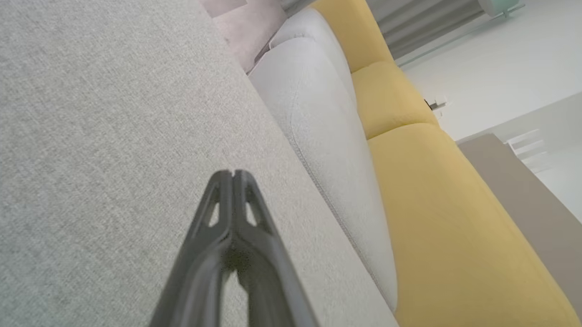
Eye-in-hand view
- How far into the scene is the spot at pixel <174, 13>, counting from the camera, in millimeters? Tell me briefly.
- The depth of the spot at pixel <174, 13> is 310 millimeters.
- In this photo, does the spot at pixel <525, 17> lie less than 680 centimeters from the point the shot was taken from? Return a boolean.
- true
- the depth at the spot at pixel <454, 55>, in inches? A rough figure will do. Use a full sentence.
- The estimated depth of the spot at pixel <454, 55> from the camera is 120 inches.
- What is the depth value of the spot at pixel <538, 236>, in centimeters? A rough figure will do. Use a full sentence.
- Measured from the camera, the spot at pixel <538, 236> is 131 centimeters away.
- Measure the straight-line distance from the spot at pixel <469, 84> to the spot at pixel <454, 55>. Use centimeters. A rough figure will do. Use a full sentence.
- The 3D distance between the spot at pixel <469, 84> and the spot at pixel <454, 55> comes to 69 centimeters.
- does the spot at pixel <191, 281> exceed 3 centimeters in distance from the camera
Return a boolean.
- true
